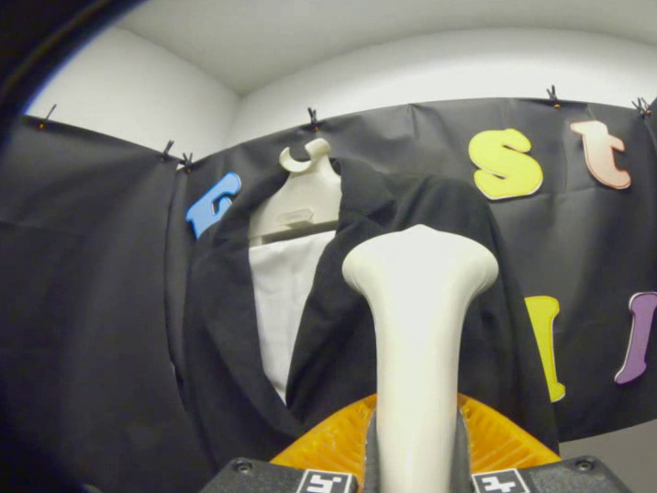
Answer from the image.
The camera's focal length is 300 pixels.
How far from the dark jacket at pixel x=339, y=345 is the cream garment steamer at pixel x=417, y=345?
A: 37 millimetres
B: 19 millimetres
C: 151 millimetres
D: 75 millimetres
C
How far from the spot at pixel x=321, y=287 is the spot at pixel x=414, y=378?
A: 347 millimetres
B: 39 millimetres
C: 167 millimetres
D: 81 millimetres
C
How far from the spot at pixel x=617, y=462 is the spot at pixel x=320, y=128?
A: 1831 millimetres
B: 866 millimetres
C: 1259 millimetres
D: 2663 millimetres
C
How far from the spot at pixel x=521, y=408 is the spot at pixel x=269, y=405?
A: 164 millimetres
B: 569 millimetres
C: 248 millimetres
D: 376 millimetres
C
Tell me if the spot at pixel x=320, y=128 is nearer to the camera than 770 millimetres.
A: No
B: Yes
A
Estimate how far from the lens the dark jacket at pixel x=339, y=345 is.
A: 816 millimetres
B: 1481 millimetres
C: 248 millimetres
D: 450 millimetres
C
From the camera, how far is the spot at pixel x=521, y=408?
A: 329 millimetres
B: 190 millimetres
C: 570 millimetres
B
